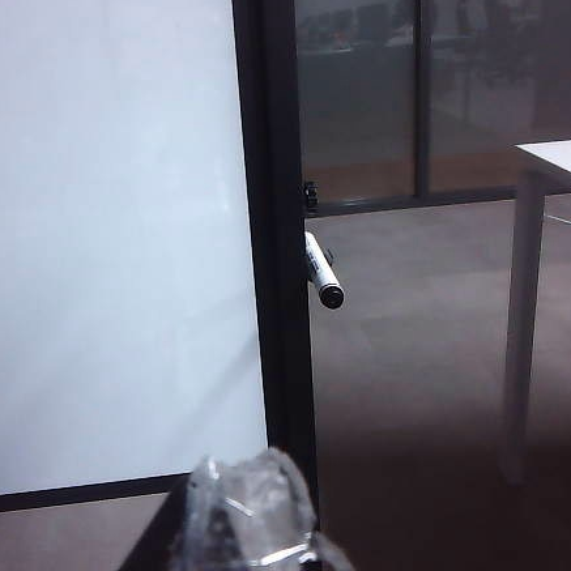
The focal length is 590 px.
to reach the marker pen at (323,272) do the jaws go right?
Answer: Yes
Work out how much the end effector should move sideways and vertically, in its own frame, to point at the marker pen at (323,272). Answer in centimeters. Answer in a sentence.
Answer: The alignment correction needed for the marker pen at (323,272) in gripper coordinates is 5.2 cm to the right and 14.6 cm down.
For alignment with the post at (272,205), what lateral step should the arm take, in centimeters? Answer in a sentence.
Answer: Lining my fingers up with the post at (272,205) takes a sideways move of 1.6 cm to the right.
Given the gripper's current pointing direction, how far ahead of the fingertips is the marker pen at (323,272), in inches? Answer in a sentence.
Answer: The approach depth from the fingertips to the marker pen at (323,272) is about 11.3 in.
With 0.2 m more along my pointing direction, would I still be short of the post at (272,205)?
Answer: Yes
